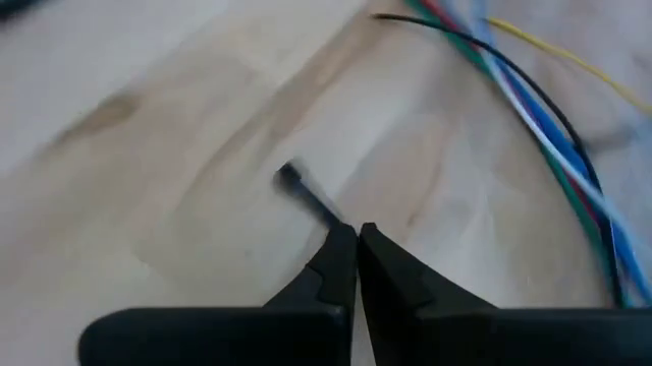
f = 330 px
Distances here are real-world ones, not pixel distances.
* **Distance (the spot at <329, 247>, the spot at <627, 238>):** 0.122 meters.
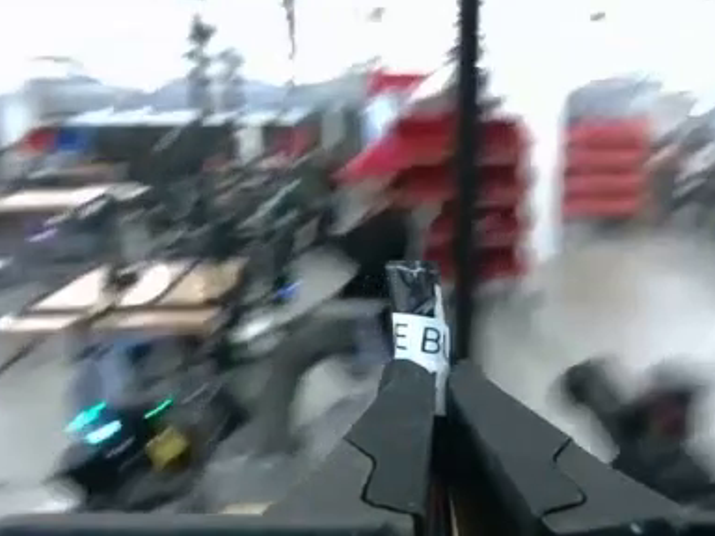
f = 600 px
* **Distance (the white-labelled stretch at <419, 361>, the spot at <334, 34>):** 3.694 meters.
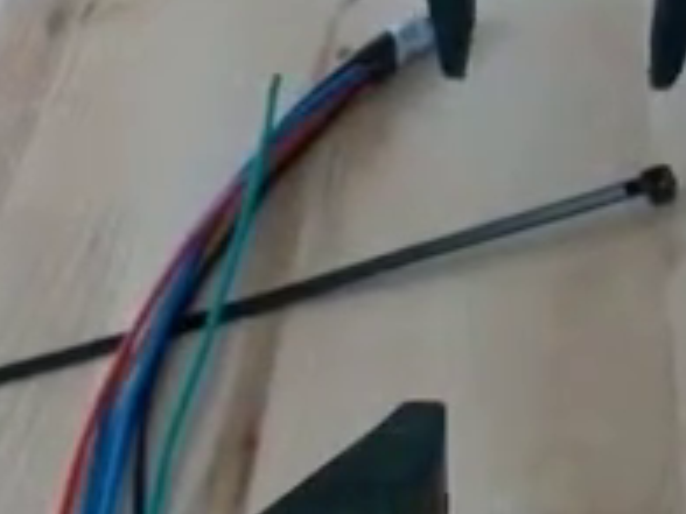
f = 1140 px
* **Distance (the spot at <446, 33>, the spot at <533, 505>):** 0.096 meters.
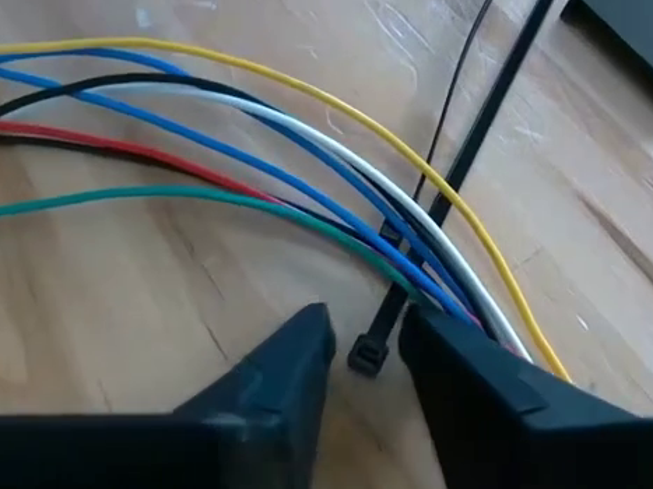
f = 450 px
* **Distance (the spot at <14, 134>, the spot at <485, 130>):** 0.125 meters.
